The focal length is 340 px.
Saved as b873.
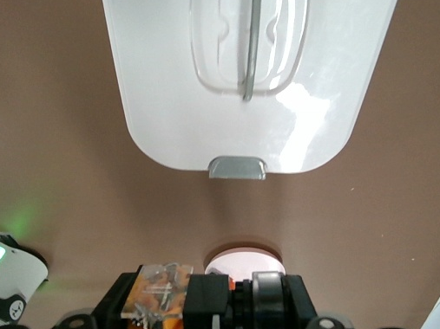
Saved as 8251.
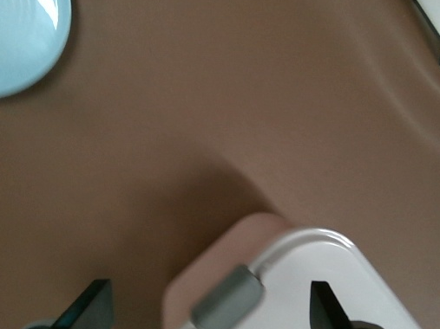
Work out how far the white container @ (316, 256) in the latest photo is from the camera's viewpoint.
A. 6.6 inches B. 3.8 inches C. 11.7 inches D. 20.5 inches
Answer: C. 11.7 inches
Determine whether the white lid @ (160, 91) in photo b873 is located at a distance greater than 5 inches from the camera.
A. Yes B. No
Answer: A. Yes
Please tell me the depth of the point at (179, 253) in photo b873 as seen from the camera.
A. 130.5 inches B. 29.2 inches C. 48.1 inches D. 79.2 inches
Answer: B. 29.2 inches
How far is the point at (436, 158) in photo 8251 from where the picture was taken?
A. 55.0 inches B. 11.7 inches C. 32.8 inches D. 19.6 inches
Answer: D. 19.6 inches
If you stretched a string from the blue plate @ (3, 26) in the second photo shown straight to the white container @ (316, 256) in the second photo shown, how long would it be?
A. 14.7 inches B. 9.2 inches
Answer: A. 14.7 inches
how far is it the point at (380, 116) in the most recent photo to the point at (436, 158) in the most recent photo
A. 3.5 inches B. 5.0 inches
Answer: B. 5.0 inches
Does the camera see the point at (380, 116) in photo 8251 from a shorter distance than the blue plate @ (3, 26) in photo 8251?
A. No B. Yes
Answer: A. No
